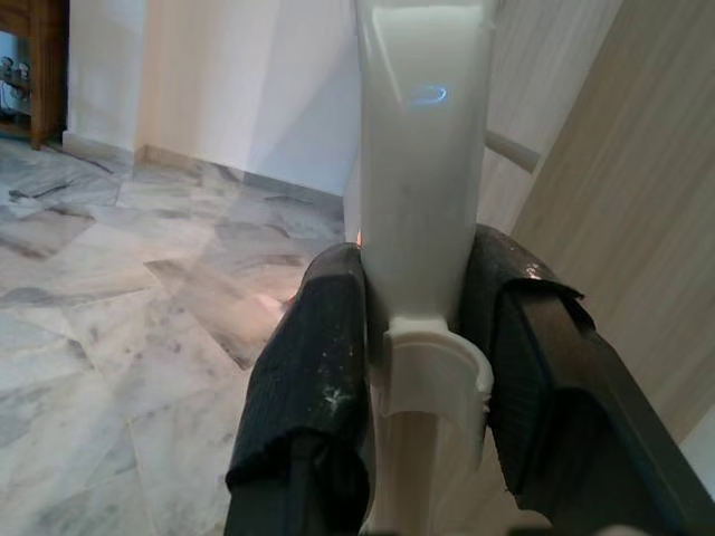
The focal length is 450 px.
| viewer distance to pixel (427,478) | 88 mm |
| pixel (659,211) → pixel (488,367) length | 615 mm |
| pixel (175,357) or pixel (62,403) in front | Pixel (62,403) |
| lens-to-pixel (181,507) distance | 827 mm |
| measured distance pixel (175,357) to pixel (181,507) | 412 mm |
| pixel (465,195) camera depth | 71 mm |
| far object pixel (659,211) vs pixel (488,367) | Pixel (659,211) |
